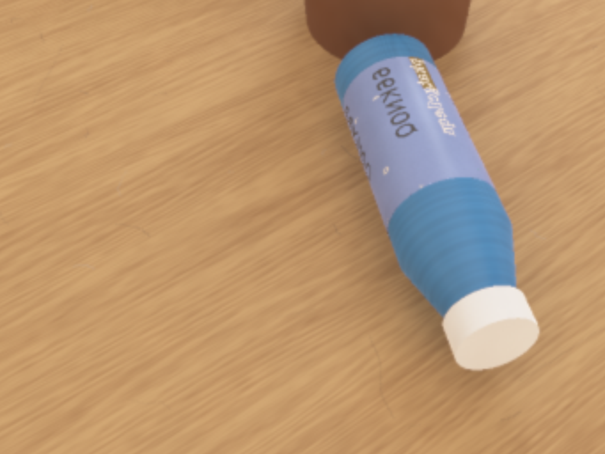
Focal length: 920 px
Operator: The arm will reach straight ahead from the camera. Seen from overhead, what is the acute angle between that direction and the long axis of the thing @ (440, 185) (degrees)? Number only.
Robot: 11
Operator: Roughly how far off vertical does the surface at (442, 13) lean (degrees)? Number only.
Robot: 2
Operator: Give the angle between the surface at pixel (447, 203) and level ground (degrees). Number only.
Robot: 10
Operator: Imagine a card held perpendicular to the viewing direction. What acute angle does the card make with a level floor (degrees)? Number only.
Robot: 39
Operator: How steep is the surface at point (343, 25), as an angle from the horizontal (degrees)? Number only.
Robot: 87
